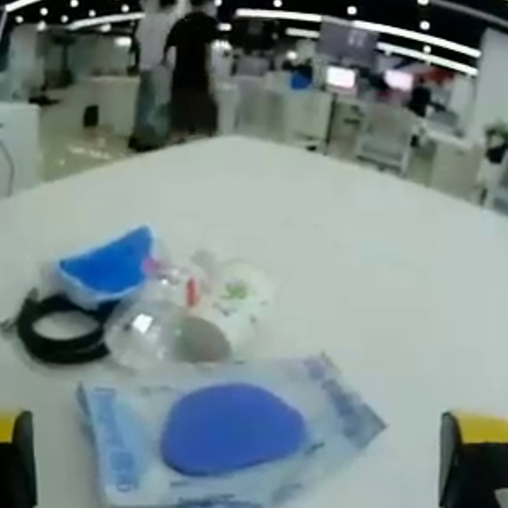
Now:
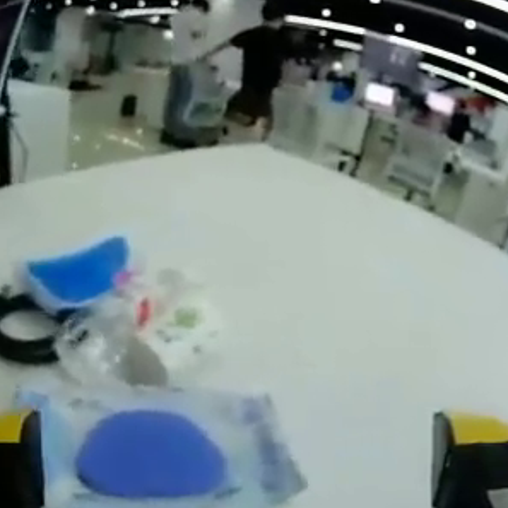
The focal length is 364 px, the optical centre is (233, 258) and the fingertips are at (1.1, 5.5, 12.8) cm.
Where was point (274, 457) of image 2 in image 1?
[348, 407]
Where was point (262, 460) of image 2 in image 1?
[339, 413]
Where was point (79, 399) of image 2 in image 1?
[146, 386]
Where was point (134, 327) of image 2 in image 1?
[184, 307]
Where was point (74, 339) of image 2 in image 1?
[122, 329]
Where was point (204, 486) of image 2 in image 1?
[287, 448]
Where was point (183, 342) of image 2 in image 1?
[239, 314]
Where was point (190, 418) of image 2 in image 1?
[262, 386]
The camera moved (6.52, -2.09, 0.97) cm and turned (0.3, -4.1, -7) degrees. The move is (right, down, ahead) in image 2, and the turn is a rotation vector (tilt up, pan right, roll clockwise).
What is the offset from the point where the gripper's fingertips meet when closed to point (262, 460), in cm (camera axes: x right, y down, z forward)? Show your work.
Same point in image 1: (339, 413)
Lens distortion: noticeable, but triangulation still works here
Without the rotation = (339, 413) rotated by (-0.3, 4.1, 7) degrees = (348, 432)
Disparity in x = 348 - 262 = 86 px
Pixels from centre = 348 - 233 = 115 px
Depth = (focal length × move right - pixels from centre × move ahead) / disparity = (364 × 6.52 - 115 × 0.97) / 86 = (2373.28 - 111.55) / 86 = 2261.73 / 86 = 26.3 cm
Right of the camera ≈ 2.4 cm
Down from the camera ≈ 16.6 cm
Offset = (right, down, depth) - fingertips = (2.4, 16.6, 26.3) - (1.1, 5.5, 12.8) = (1.3, 11.1, 13.5) cm
Would the fingertips close on that exact spot? no
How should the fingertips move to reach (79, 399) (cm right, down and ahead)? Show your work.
Same point in image 1: (146, 386)
Lens distortion: too large to triangulate
Depth by eye ≈ 26.5 cm
Right of the camera ≈ -12.7 cm
Down from the camera ≈ 11.7 cm
Offset = (right, down, depth) - fingertips = (-12.7, 11.7, 26.5) - (1.1, 5.5, 12.8) = (-13.8, 6.2, 13.7) cm
Would the fingertips close on that exact spot? no
